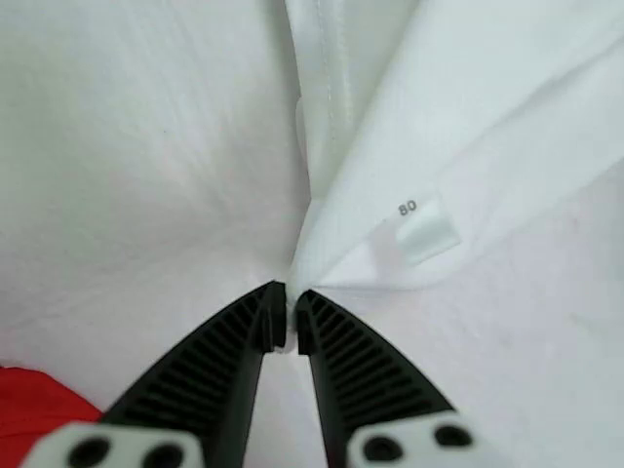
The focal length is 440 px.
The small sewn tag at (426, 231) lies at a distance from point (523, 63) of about 6.4 centimeters.
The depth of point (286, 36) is 16.6 centimeters.
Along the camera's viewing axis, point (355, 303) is 18.4 centimeters out.
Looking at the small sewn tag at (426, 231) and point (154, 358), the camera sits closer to the small sewn tag at (426, 231).
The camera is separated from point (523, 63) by 14.6 centimeters.
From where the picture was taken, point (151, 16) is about 17.1 centimeters away.
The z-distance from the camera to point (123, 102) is 18.1 centimeters.
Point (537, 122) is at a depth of 15.2 centimeters.
